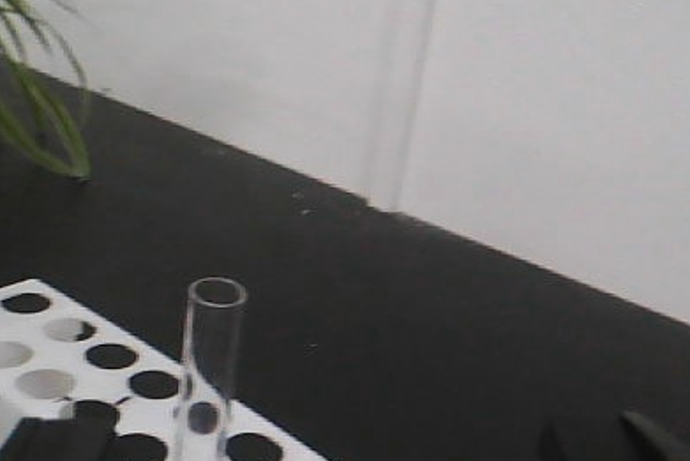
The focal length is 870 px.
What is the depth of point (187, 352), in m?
0.285
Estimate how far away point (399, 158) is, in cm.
84.6
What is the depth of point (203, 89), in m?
0.974
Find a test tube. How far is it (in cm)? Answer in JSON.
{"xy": [216, 299], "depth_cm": 28.7}
